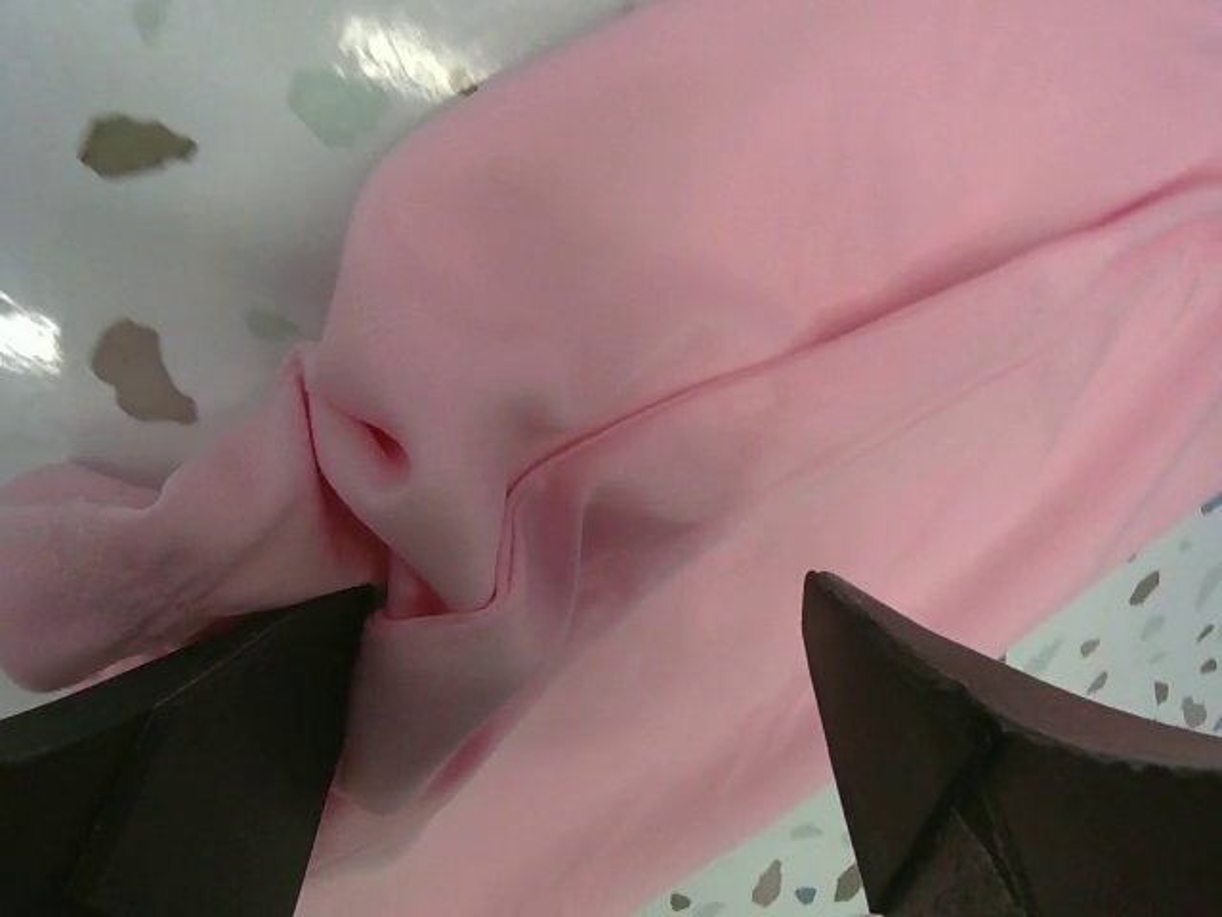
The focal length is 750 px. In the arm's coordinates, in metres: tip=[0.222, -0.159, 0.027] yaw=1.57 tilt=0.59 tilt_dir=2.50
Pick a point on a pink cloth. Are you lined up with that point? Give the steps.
Pink cloth: pixel (760, 291)
Where the gripper would land: (562, 558)
Error right in the picture ≈ 0.048 m
Error up in the picture ≈ 0.053 m
Picture right, in the arm's axes = (cos(yaw), sin(yaw)) = (cos(1.57), sin(1.57)) = (0.001, 1.000)
Picture up, in the arm's axes = (-sin(yaw), cos(yaw)) = (-1.000, 0.001)
Move = error right × picture right + error up × picture up = 0.048 × (0.001, 1.000) + 0.053 × (-1.000, 0.001) = (-0.053, 0.048) m
Goal = tip + move = (0.222, -0.159) + (-0.053, 0.048) = (0.169, -0.111) m
Length of the move = √((-0.053)² + 0.048²) = 0.072 m
Lined up (within 0.02 m)? 0.072 ≥ 0.02, so no
